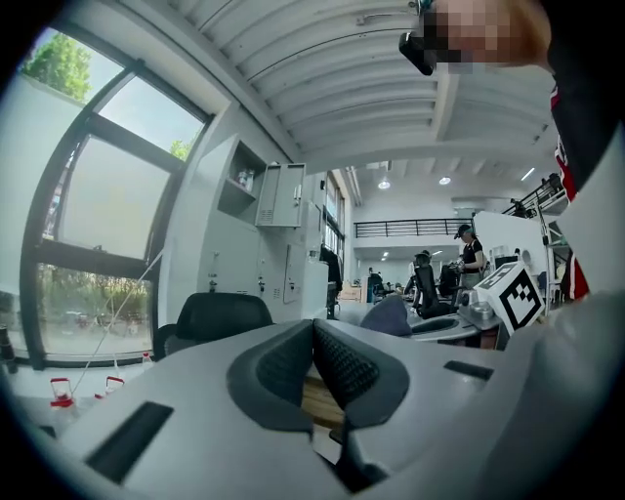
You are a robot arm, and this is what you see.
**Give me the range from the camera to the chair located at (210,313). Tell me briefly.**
0.45 meters.

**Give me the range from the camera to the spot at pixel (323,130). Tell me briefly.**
1.70 meters.

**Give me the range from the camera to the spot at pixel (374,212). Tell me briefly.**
6.32 meters.

